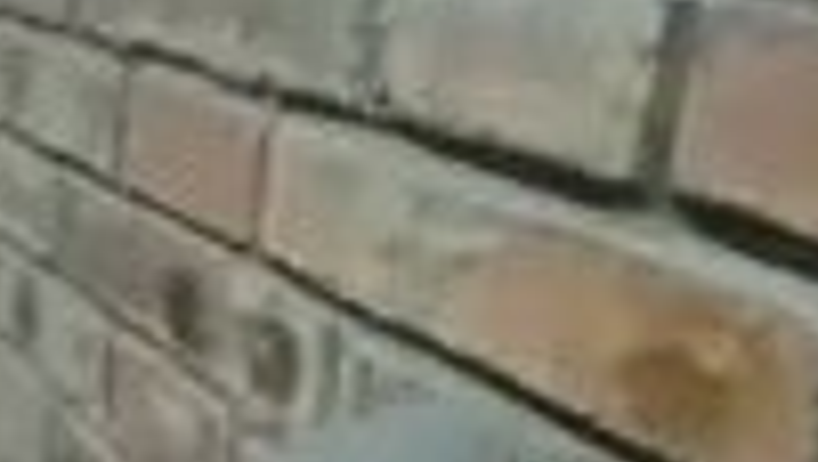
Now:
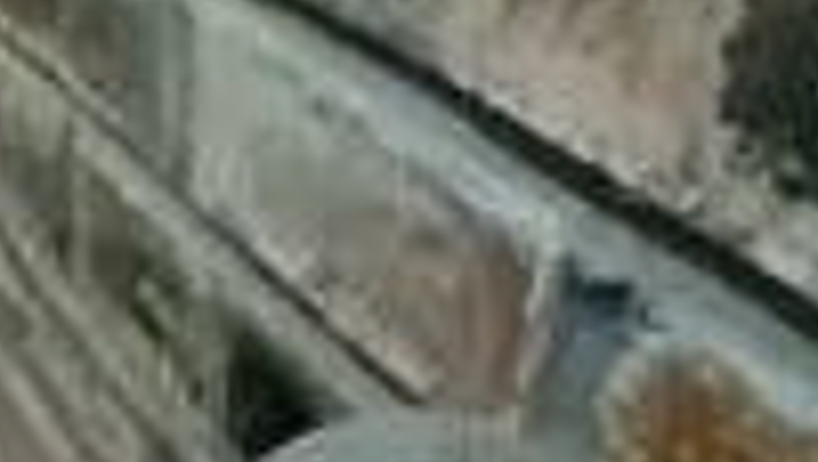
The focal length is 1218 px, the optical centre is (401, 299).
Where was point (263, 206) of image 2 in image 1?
out of view
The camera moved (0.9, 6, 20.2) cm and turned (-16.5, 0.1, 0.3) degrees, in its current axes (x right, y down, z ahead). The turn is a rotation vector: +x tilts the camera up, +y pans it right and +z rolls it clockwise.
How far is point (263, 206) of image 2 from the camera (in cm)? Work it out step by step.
Same point in image 1: out of view, so can't triangulate
Estimated depth ~ 23.5 cm
